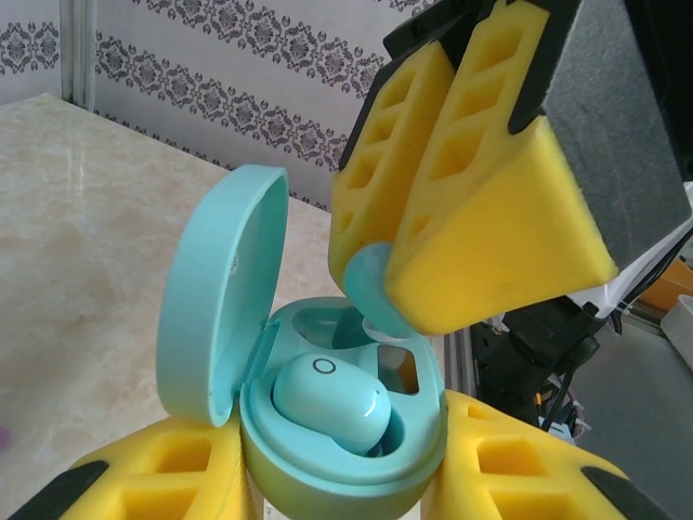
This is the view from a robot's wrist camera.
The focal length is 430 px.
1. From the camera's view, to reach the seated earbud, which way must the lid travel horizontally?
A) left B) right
B
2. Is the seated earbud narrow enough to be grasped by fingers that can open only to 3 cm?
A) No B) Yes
B
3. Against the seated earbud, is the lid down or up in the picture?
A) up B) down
A
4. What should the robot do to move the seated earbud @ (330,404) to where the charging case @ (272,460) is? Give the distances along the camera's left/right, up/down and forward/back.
Left by 0.9 cm, down by 0.8 cm, back by 0.3 cm.
